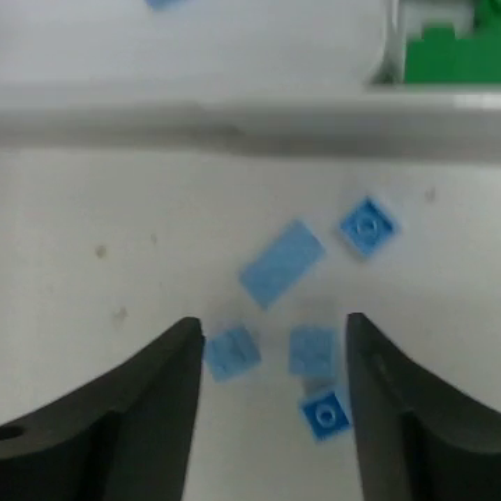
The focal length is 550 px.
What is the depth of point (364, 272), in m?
0.191
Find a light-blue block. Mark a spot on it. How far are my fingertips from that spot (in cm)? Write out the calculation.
Where the fingertips would meet: at (273, 326), depth ~ 14.9 cm
Light-blue block: at (297, 250), depth ~ 19.5 cm
Ahead = object depth - fingertip depth = 19.5 - 14.9 = 4.6 cm
Right of the fingertips ~ 0.7 cm
Down from the fingertips ~ -2.1 cm
Distance = sqrt(ahead**2 + right**2 + down**2) = sqrt(4.6**2 + 0.7**2 + (-2.1)**2) = 5.1 cm
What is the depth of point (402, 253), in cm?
18.7
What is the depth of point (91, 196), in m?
0.222
